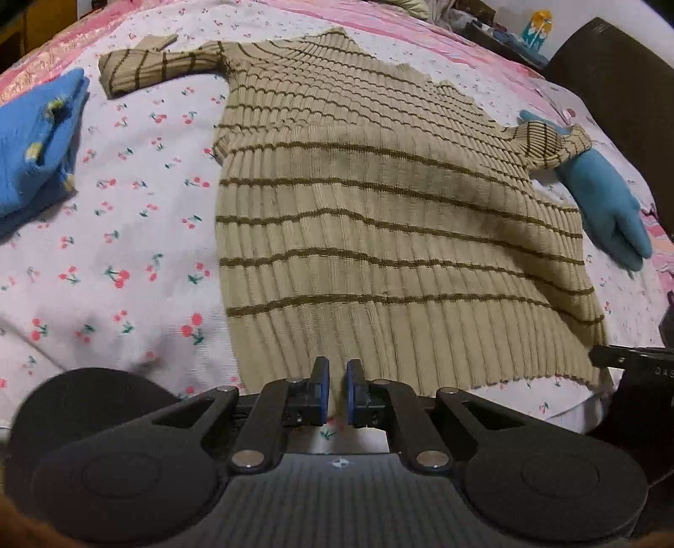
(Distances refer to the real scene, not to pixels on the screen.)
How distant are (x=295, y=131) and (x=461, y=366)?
19.3 cm

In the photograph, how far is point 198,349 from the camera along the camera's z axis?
6.09 inches

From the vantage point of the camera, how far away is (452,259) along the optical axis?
0.710 feet

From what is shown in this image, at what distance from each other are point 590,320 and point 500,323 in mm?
115

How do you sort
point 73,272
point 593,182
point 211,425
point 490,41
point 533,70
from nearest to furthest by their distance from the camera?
point 211,425, point 73,272, point 593,182, point 533,70, point 490,41

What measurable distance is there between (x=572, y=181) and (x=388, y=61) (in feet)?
1.198

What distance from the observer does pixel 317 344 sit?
0.166 m

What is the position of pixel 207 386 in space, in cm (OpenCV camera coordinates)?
(-7.0, 5.0, 15.1)

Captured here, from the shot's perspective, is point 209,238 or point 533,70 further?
point 533,70

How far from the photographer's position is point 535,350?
0.691 ft

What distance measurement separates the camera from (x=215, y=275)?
17.3 cm

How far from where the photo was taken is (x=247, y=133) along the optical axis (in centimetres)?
21.6

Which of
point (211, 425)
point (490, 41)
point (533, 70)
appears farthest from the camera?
point (490, 41)

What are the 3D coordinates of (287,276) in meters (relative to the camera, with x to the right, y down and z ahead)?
(-0.029, -0.008, 0.174)

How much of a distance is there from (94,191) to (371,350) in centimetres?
22.6

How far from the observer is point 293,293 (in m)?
0.171

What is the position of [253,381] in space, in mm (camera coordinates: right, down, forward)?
(-44, 46, 153)

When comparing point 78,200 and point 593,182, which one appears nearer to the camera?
point 78,200

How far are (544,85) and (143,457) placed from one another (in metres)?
1.398

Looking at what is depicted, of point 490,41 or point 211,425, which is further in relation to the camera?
point 490,41

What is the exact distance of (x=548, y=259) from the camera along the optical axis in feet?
0.759

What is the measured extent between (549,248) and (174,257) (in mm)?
289

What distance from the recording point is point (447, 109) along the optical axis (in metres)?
0.345
